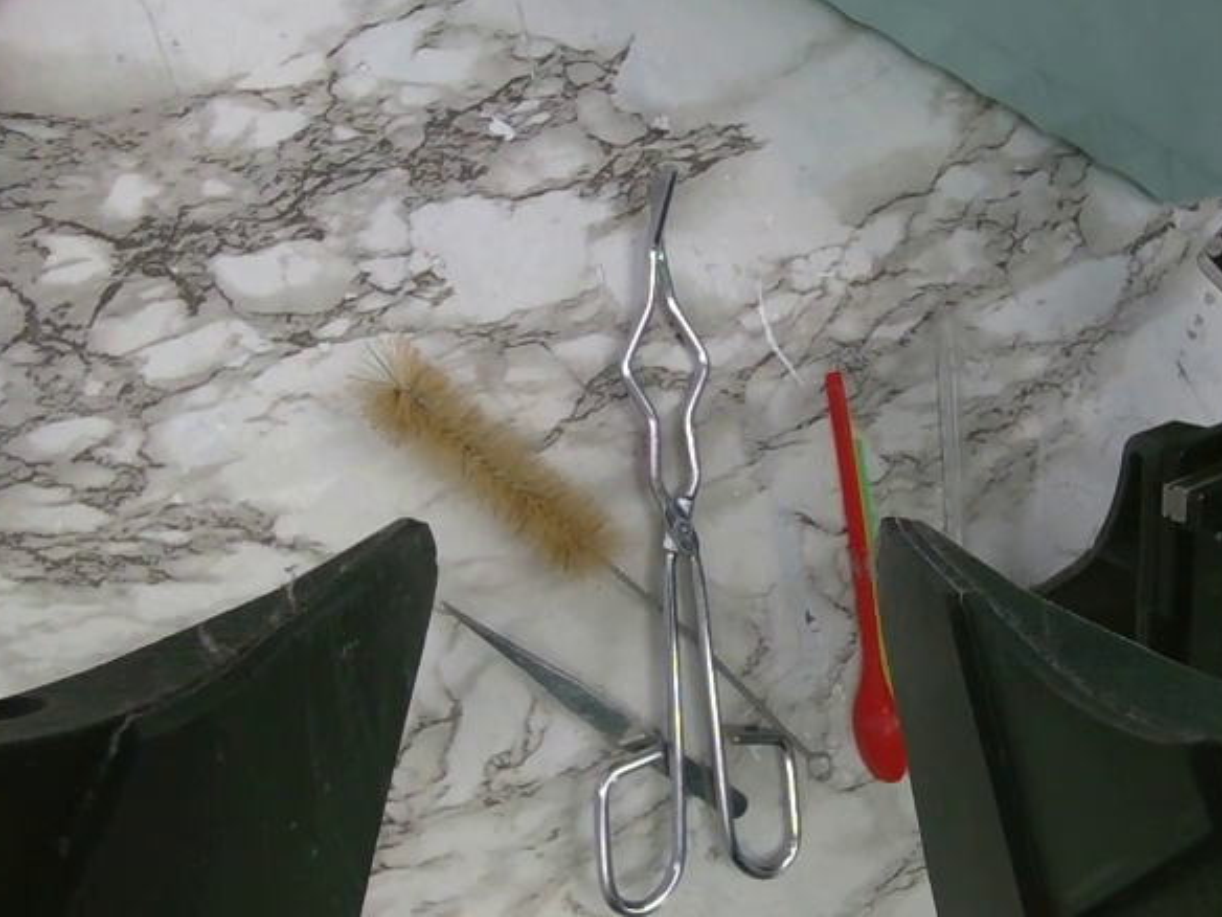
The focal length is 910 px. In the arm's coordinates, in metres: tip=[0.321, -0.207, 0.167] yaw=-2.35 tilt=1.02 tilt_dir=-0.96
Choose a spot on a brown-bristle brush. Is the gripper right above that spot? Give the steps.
Brown-bristle brush: pixel (425, 415)
Going straight down, the gripper lands at: (539, 540)
Error right in the image ≈ -0.037 m
Error up in the image ≈ 0.038 m
Image right, in the arm's axes = (cos(yaw), sin(yaw)) = (cos(-2.35), sin(-2.35)) = (-0.703, -0.711)
Image up, in the arm's axes = (-sin(yaw), cos(yaw)) = (0.711, -0.703)
Move = error right * image right + error up * image up = -0.037 * (-0.703, -0.711) + 0.038 * (0.711, -0.703) = (0.053, 0.000) m
New position = tip + move = (0.321, -0.207) + (0.053, 0.000) = (0.374, -0.207) m
Distance to move = sqrt(0.053^2 + 0.000^2) = 0.053 m
Lined up (within 0.02 m)? 0.053 >= 0.02, so no
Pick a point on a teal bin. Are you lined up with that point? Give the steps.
Teal bin: pixel (1202, 38)
Going straight down, the gripper lands at: (539, 540)
Error right in the image ≈ 0.172 m
Error up in the image ≈ 0.143 m
Image right, in the arm's axes = (cos(yaw), sin(yaw)) = (cos(-2.35), sin(-2.35)) = (-0.703, -0.711)
Image up, in the arm's axes = (-sin(yaw), cos(yaw)) = (0.711, -0.703)
Move = error right * image right + error up * image up = 0.172 * (-0.703, -0.711) + 0.143 * (0.711, -0.703) = (-0.019, -0.223) m
New position = tip + move = (0.321, -0.207) + (-0.019, -0.223) = (0.302, -0.430) m
Distance to move = sqrt((-0.019)^2 + (-0.223)^2) = 0.224 m
Lined up (within 0.02 m)? 0.224 >= 0.02, so no
